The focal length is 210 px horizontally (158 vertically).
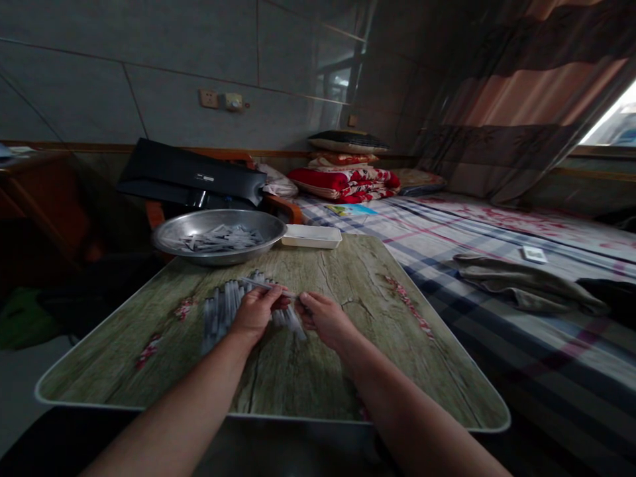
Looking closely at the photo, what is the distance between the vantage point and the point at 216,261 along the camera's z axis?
55.8 cm

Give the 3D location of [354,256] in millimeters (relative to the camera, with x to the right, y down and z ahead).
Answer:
(114, 79, 688)

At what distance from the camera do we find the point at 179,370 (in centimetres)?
29.8

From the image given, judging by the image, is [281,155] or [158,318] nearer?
[158,318]

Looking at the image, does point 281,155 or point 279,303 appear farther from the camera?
point 281,155

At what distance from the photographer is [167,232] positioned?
561mm

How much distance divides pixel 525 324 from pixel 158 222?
1.115m

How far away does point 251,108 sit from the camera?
44.25 inches

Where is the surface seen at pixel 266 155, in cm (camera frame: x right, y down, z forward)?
(-35.5, -75.6, 135.5)

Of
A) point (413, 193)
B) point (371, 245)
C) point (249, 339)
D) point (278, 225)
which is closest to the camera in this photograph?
point (249, 339)

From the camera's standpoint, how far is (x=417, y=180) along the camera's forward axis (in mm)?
1803

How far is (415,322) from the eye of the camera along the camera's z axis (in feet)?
1.525

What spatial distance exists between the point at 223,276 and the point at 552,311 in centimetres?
83.3

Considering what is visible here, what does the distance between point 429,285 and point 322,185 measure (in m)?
0.909

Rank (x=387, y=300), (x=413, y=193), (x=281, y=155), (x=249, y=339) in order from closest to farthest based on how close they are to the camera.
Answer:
(x=249, y=339), (x=387, y=300), (x=281, y=155), (x=413, y=193)

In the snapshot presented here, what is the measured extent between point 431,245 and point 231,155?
1.236 metres

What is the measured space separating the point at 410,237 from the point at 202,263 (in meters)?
0.823

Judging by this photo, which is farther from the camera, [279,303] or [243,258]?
[243,258]

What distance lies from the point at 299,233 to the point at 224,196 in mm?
556

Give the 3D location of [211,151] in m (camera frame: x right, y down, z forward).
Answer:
(-0.616, -0.668, 1.107)

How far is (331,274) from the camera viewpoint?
0.583 metres

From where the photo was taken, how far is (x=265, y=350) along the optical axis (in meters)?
0.351

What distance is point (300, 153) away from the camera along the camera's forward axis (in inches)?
60.91
